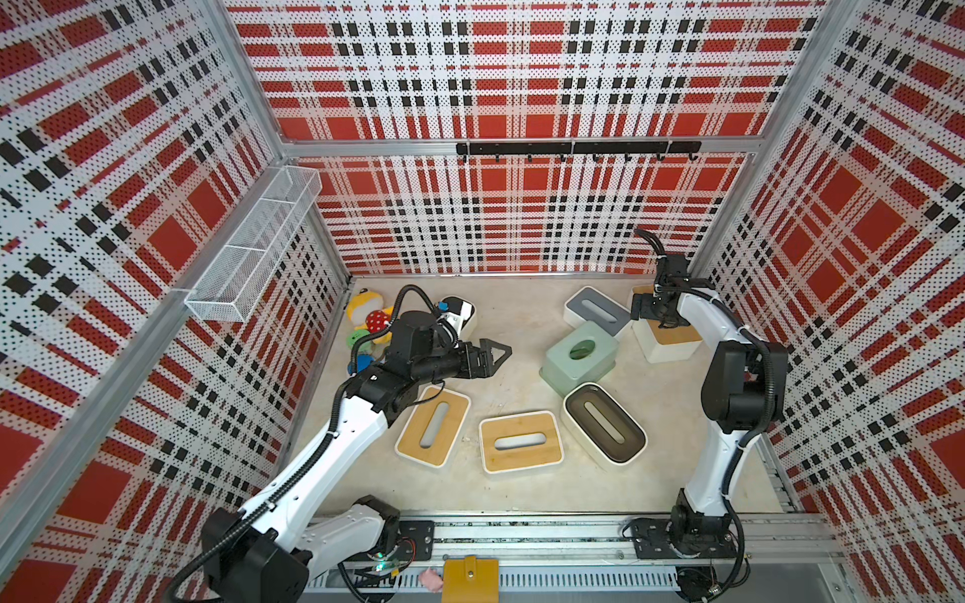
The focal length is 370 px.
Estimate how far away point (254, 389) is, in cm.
83.3
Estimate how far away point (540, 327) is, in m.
1.106
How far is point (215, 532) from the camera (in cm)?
38.7
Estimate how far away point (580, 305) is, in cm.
109.1
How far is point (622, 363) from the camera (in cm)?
101.4
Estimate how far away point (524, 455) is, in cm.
81.0
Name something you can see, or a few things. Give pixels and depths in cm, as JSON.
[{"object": "white box bamboo lid", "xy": [531, 439], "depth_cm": 87.3}]
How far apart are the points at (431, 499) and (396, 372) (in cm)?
39.4
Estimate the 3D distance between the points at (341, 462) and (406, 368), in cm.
15.4
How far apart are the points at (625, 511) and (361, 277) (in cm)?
105.7
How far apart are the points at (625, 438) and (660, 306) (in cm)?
30.4
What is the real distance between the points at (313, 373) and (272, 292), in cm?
27.8
